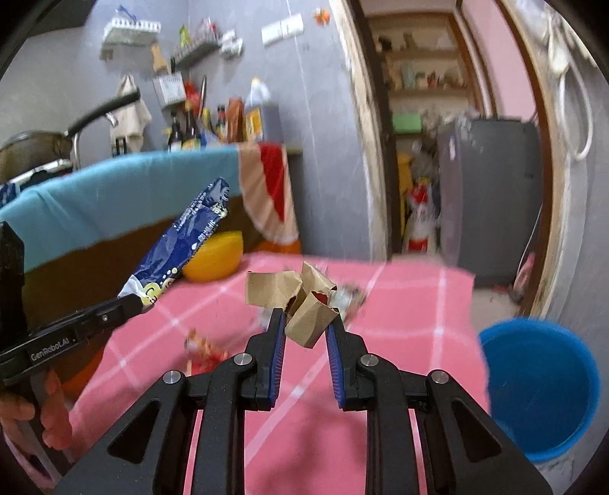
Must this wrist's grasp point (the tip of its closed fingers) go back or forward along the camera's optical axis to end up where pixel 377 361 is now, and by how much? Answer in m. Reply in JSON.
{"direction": "back", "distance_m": 0.054}

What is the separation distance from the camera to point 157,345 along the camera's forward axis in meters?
0.239

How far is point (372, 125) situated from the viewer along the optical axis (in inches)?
24.69

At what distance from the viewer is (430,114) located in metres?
1.398

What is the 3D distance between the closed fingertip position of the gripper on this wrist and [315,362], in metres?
0.101

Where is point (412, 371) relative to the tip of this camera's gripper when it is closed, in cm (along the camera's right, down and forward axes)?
(9.1, 6.2, 3.4)

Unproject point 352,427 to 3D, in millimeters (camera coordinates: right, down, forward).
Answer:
(36, 124, 131)

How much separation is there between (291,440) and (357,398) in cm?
11.2

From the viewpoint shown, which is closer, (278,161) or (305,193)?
(278,161)

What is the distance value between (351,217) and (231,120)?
514 mm

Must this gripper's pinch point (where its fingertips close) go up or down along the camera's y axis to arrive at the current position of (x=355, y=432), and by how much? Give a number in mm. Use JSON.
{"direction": "down", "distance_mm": 90}

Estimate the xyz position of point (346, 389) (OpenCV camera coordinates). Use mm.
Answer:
(15, 44, 66)

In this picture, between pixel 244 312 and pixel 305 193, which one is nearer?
pixel 244 312

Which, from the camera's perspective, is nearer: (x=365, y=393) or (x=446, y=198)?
(x=365, y=393)

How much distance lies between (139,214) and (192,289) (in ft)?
0.506

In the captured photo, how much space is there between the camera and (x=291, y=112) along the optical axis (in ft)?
2.280

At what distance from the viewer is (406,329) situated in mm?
217

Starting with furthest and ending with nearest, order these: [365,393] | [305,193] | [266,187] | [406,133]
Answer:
[406,133], [305,193], [266,187], [365,393]

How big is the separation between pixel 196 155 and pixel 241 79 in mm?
606

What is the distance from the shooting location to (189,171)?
0.372m

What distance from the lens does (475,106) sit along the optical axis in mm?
1174

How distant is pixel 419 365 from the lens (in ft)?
0.544

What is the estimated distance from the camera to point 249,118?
1.980 feet

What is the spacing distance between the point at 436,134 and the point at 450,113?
1.816 ft

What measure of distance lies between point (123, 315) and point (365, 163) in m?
0.712

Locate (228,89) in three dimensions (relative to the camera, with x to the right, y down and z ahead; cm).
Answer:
(-30.0, -66.9, 75.0)

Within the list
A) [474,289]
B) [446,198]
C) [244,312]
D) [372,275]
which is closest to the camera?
[244,312]
